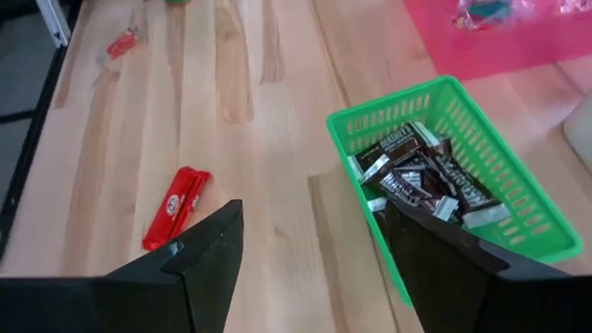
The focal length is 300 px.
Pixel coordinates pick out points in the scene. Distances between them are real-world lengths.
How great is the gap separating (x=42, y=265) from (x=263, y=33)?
0.354 meters

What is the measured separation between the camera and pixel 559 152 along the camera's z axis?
260mm

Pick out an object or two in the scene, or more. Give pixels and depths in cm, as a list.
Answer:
- dark candy [417,171]: 25.1 cm
- green bin [518,193]: 20.8 cm

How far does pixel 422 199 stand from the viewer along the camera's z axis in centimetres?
23.3

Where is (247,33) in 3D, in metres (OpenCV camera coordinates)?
(-0.062, -0.174, 0.398)

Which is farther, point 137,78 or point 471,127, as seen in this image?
point 137,78

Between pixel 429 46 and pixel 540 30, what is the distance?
0.094 metres

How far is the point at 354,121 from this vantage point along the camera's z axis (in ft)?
0.834

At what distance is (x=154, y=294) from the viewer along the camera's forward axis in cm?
4.8

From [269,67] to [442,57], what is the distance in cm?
19.0

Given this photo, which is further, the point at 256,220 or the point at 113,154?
the point at 113,154

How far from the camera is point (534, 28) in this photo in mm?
255

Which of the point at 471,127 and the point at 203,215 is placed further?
the point at 203,215

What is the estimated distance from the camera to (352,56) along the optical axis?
1.145 ft

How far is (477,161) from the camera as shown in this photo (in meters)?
0.238

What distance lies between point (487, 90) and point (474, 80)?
1.6cm

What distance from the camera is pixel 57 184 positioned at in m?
0.334

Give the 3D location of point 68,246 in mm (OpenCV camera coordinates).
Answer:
(-224, 81, 296)
